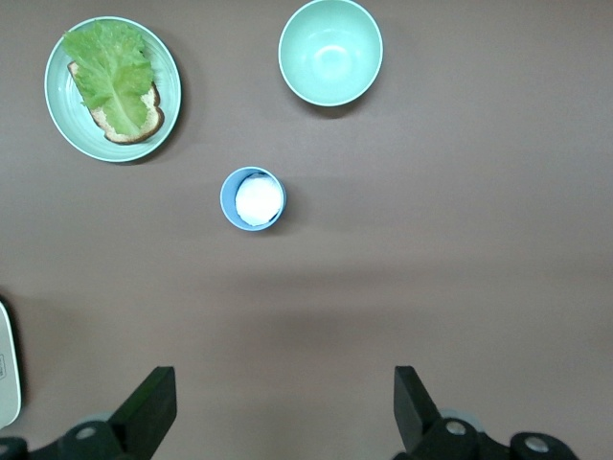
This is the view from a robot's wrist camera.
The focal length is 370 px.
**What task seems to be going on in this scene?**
It looks like a sandwich is being put together.

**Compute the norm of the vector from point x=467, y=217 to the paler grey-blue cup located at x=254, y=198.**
31.7 cm.

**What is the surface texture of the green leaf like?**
It is ruffled and crinkled, with curly edges.

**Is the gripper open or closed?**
It is open.

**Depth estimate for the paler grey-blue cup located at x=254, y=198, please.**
55.7 cm.

